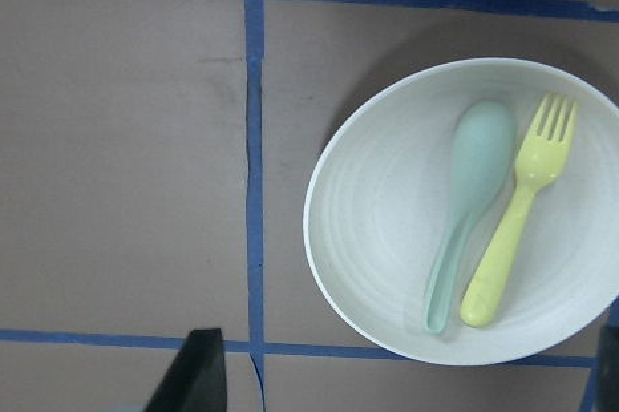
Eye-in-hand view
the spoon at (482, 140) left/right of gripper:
Right
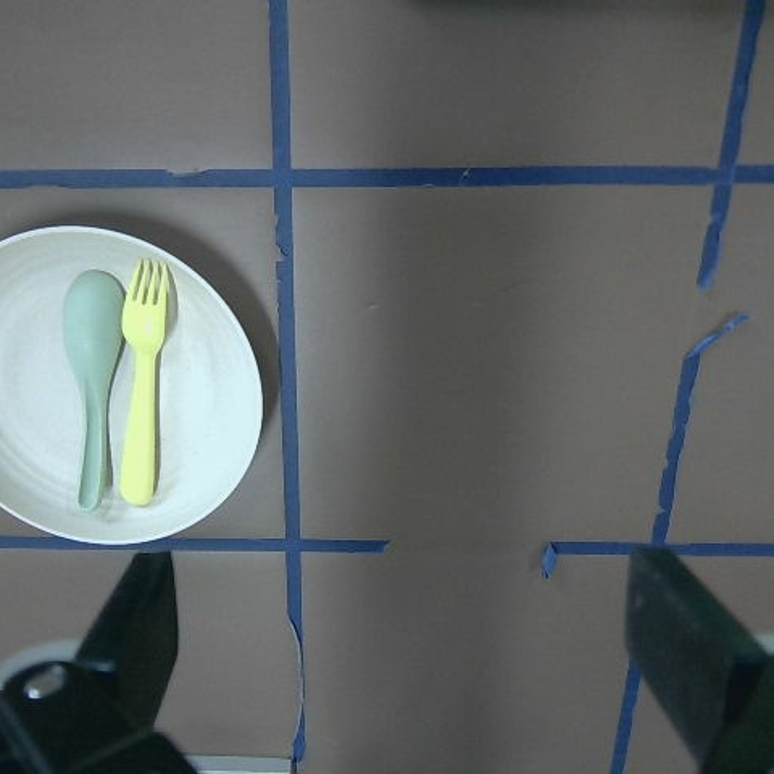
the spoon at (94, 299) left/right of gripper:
Left
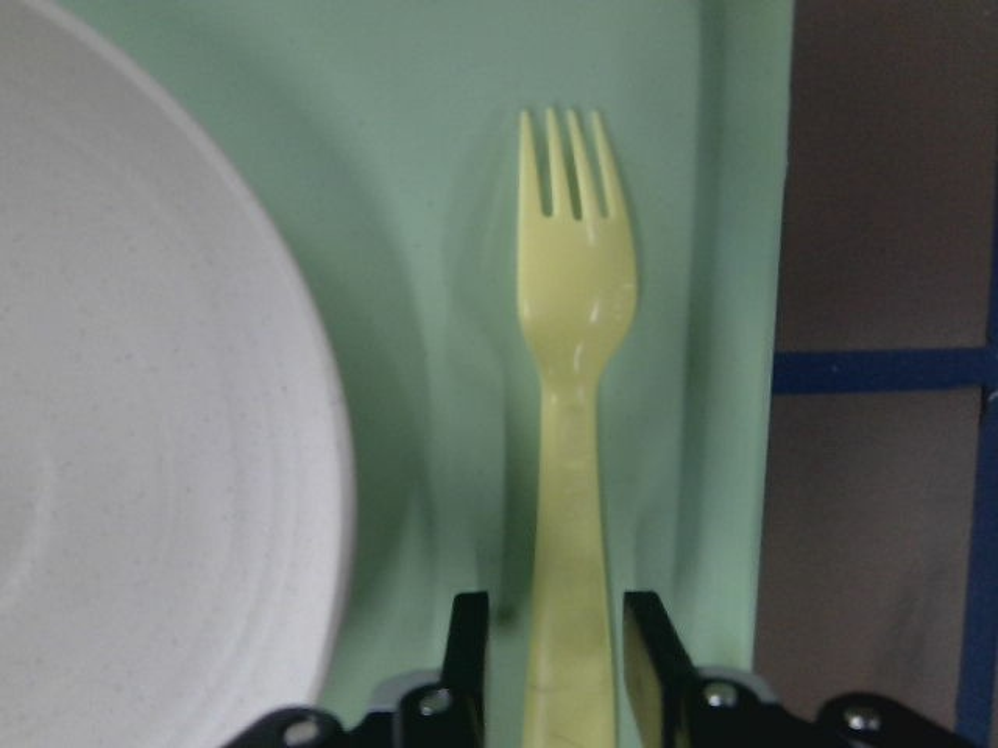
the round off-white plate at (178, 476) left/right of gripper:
Left
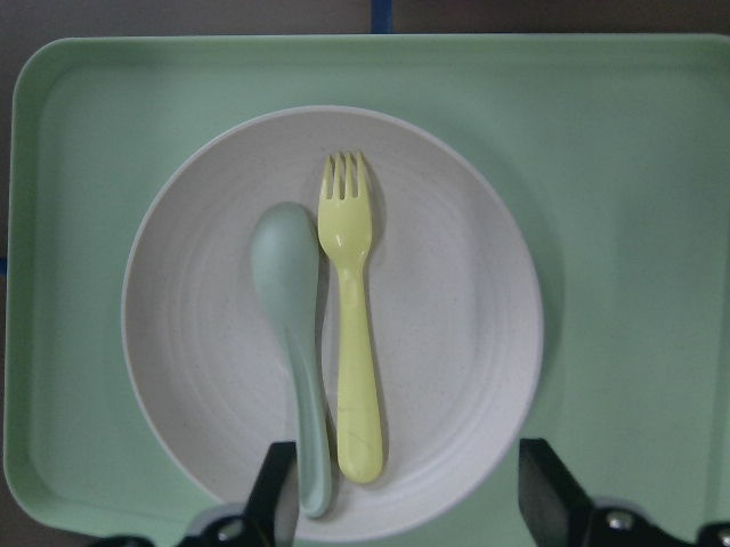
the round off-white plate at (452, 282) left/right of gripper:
Right
